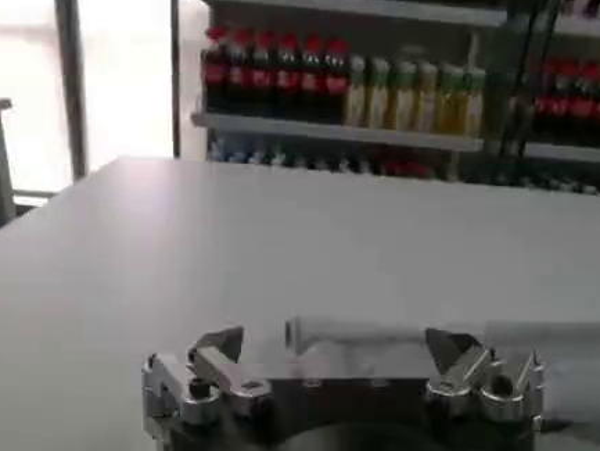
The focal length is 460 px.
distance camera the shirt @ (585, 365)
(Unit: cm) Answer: Depth: 27.3 cm.
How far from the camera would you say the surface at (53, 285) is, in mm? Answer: Approximately 342 mm.
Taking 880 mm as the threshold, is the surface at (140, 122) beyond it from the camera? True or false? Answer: true
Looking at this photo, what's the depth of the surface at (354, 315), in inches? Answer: It's about 13.2 in away.
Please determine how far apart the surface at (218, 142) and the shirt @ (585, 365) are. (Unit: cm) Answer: Roughly 149.1 cm in a straight line.
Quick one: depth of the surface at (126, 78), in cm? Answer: It's about 195.1 cm away.
